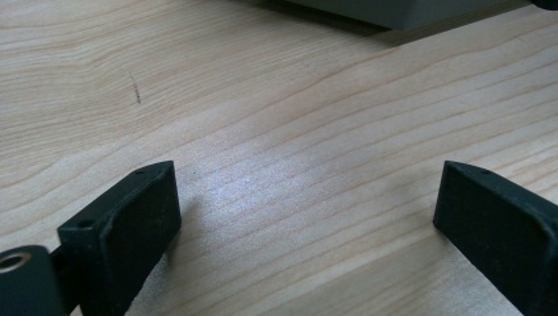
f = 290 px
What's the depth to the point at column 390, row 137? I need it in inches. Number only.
3.6
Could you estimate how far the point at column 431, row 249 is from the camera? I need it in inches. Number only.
3.0
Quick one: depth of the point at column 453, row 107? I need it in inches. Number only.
3.8
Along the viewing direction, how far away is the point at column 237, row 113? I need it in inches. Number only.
3.7
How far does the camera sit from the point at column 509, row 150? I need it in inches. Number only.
3.5
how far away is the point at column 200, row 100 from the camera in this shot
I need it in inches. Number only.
3.8
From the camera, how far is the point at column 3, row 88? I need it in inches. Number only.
3.9
